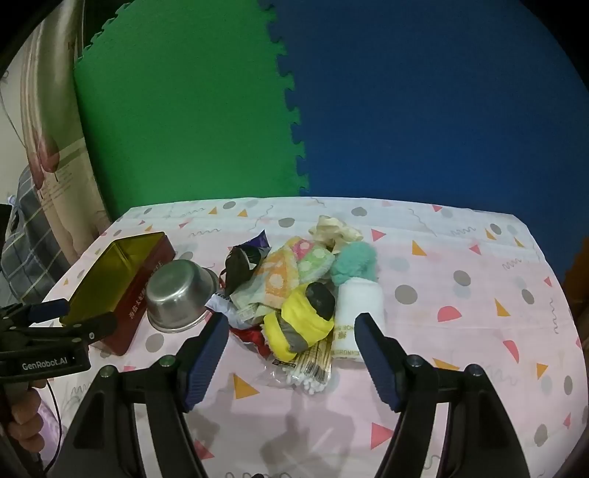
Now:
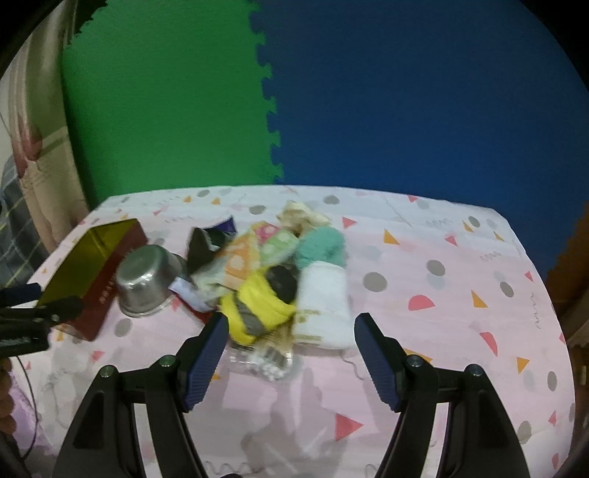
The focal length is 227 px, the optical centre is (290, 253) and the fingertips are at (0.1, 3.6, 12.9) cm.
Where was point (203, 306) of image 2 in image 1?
[242, 324]
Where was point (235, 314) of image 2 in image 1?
[277, 334]
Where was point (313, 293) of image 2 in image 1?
[351, 310]
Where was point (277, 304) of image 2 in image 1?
[317, 321]
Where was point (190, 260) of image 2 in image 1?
[228, 279]
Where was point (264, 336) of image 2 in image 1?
[305, 353]
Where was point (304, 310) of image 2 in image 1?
[344, 326]
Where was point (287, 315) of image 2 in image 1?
[326, 331]
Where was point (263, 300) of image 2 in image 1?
[303, 317]
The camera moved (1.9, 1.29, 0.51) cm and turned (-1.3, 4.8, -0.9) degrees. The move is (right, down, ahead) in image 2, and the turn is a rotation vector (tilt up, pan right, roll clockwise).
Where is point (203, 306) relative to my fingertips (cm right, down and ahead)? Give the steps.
Same point in image 1: (242, 324)
Lens distortion: too large to triangulate
Depth: about 21.6 cm
Right of the camera: about -8.9 cm
Down from the camera: about 5.4 cm
Offset = (right, down, depth) - fingertips = (-8.9, 5.4, 21.6) - (0.1, 3.6, 12.9) = (-9.0, 1.8, 8.7) cm
Would the fingertips close on that exact spot? no
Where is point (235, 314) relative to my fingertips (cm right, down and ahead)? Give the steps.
Same point in image 1: (277, 334)
Lens distortion: too large to triangulate
Depth: about 17.3 cm
Right of the camera: about -4.4 cm
Down from the camera: about 4.9 cm
Offset = (right, down, depth) - fingertips = (-4.4, 4.9, 17.3) - (0.1, 3.6, 12.9) = (-4.5, 1.3, 4.4) cm
Would the fingertips close on that exact spot? no
